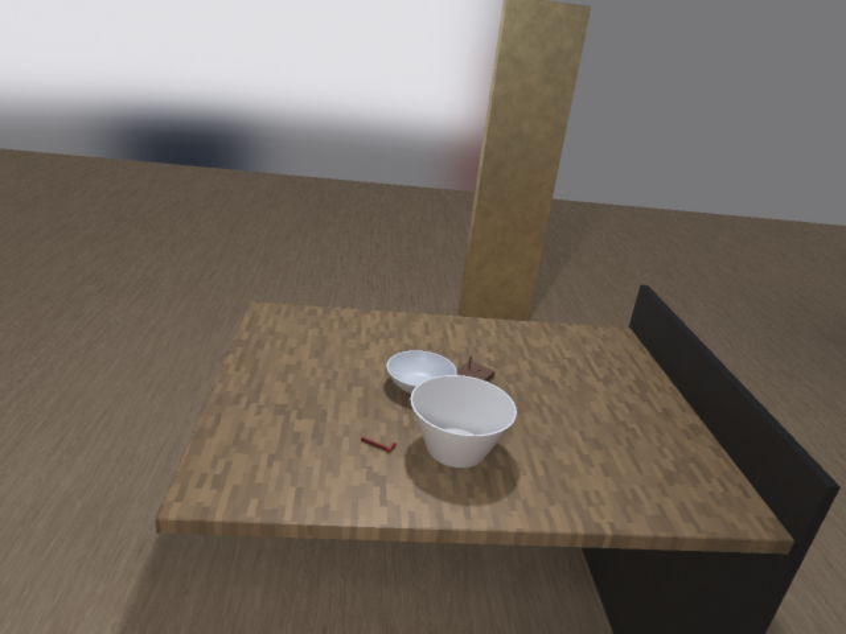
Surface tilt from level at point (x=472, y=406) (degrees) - 68°
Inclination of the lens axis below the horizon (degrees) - 26°
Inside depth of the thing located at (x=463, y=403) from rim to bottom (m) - 0.090 m
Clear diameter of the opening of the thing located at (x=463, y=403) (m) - 0.174 m
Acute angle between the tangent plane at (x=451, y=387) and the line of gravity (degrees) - 21°
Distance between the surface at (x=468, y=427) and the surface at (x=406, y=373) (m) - 0.210 m
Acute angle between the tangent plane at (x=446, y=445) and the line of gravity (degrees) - 22°
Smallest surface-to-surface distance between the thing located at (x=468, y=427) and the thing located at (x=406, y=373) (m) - 0.056 m
